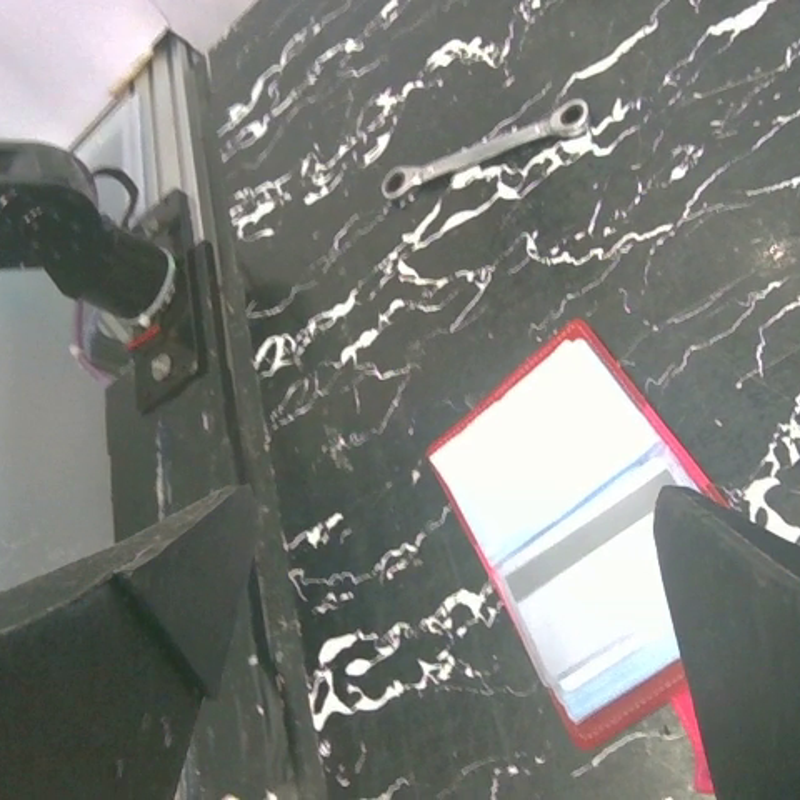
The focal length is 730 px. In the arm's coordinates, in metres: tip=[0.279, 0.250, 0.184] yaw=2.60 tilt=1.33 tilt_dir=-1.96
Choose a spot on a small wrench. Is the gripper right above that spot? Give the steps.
Small wrench: pixel (567, 124)
Going straight down, the gripper lands at: (683, 604)
Error right in the picture ~ -0.026 m
Error up in the picture ~ 0.253 m
Picture right, in the arm's axes = (cos(yaw), sin(yaw)) = (cos(2.60), sin(2.60)) = (-0.857, 0.516)
Picture up, in the arm's axes = (-sin(yaw), cos(yaw)) = (-0.516, -0.857)
Move = error right * picture right + error up * picture up = -0.026 * (-0.857, 0.516) + 0.253 * (-0.516, -0.857) = (-0.108, -0.230) m
Target = tip + move = (0.279, 0.250) + (-0.108, -0.230) = (0.171, 0.020) m
Length of the move = sqrt((-0.108)**2 + (-0.230)**2) = 0.254 m
Lined up (within 0.02 m)? 0.254 >= 0.02, so no
